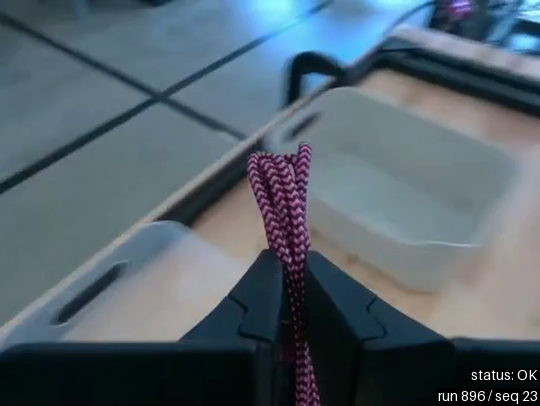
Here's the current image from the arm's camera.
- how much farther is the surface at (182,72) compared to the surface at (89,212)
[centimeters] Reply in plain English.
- The surface at (182,72) is farther by 80.8 cm.
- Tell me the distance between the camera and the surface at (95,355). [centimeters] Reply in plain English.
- Around 3.4 cm.
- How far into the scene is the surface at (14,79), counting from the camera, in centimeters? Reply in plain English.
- The depth is 232.6 cm.
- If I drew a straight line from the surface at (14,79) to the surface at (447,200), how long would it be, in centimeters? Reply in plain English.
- They're about 281.0 cm apart.
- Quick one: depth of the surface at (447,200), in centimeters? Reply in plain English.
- Roughly 39.0 cm.
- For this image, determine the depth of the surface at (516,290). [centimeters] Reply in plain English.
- I'd say 32.3 cm.
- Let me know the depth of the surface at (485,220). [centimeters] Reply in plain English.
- I'd say 33.3 cm.
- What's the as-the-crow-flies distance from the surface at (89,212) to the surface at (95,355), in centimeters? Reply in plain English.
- Roughly 171.5 cm.
